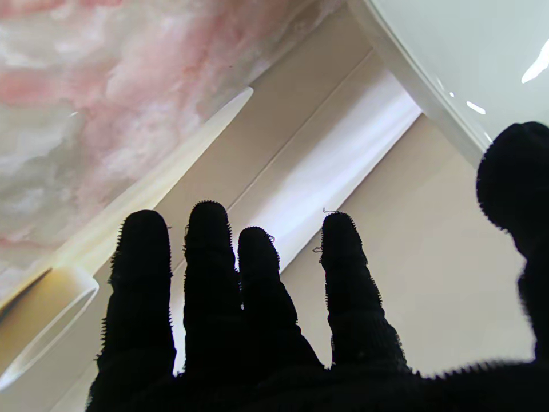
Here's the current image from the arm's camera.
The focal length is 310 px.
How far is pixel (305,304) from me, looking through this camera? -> About 26.3 centimetres
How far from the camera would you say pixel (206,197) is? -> About 29.6 centimetres
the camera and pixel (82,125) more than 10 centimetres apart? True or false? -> True
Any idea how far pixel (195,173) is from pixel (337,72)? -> About 17.6 centimetres
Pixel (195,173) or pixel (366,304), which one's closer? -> Pixel (366,304)
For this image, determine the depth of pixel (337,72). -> About 31.6 centimetres
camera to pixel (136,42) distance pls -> About 20.7 centimetres
